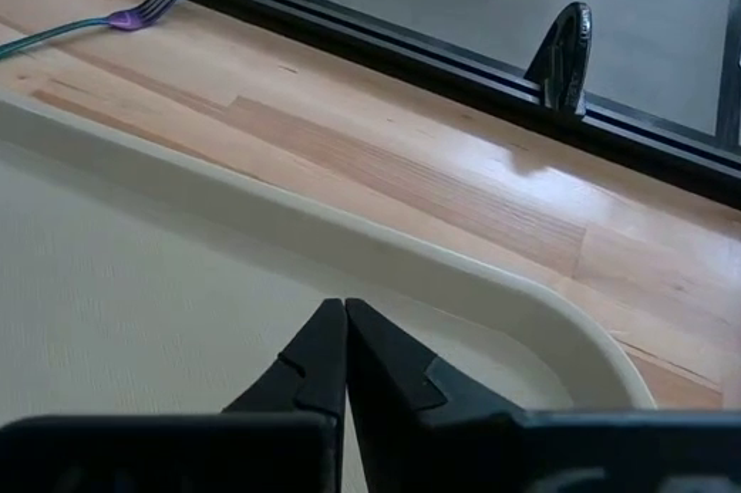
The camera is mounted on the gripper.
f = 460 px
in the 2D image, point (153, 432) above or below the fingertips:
Below.
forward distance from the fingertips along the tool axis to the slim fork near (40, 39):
256 millimetres.
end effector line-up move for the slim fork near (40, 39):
201 millimetres left and 74 millimetres up.
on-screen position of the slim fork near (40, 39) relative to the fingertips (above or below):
Above.
